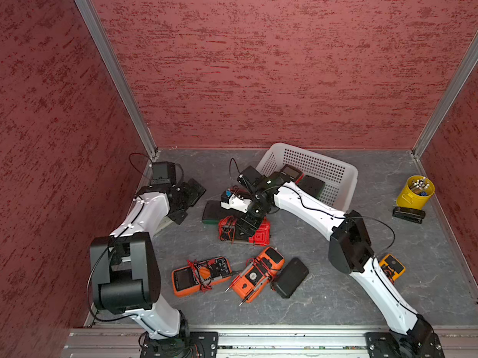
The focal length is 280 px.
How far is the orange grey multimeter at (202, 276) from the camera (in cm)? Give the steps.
Real size ≈ 17.7 cm
Endpoints: (172, 284), (231, 267)
Size in the image = √((231 − 172)² + (284 − 267)²) = 61 px
Depth = focal length × real size / size in the image = 280 × 17.7 / 61 = 81.2 cm
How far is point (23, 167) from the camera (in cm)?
62.5
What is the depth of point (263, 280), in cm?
83.1
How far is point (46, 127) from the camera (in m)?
0.689
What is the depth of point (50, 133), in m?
0.699
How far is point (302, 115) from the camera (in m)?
1.126
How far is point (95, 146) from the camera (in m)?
0.873
